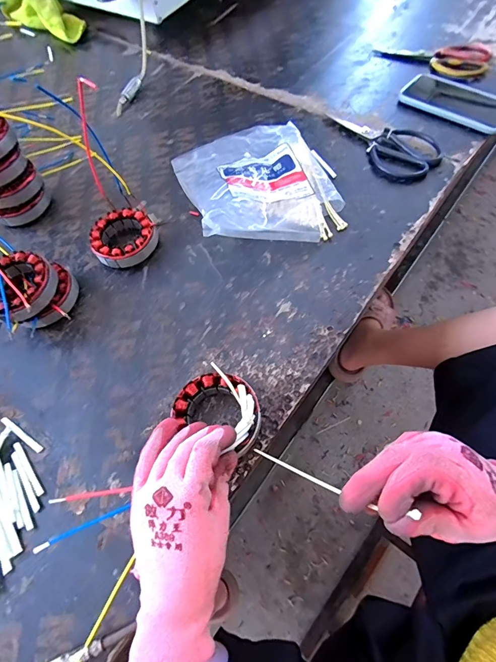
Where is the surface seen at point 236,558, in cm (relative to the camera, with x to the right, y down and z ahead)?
(-2.6, 51.9, 79.6)

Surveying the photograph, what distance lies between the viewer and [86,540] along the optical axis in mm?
326

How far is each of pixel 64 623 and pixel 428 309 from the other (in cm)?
103.3

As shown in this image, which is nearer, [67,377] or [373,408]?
[67,377]

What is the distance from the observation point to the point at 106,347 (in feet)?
1.378

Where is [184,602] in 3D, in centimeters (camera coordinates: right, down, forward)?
(-4.2, 17.9, 23.1)

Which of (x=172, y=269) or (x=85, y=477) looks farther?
(x=172, y=269)

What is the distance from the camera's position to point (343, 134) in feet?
1.822

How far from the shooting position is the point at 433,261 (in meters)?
1.078

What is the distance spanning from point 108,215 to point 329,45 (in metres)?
0.579

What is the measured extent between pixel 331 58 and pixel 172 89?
1.020 ft

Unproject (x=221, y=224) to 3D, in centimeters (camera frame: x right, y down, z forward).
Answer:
(-3.1, -12.4, 40.7)

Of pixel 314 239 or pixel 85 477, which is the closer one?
pixel 85 477

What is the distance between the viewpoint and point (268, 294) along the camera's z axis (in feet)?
1.424

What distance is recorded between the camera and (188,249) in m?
0.485

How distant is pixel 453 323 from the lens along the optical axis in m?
0.572

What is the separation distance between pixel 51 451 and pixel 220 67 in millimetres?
723

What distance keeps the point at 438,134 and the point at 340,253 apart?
0.888 ft

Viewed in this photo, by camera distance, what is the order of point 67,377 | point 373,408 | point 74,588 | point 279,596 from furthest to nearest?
point 373,408 → point 279,596 → point 67,377 → point 74,588

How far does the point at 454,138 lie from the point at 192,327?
19.10 inches

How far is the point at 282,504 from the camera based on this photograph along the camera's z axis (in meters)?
0.832

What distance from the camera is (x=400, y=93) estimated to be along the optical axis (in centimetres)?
58.4

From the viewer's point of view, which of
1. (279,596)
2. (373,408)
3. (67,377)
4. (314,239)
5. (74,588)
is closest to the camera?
(74,588)
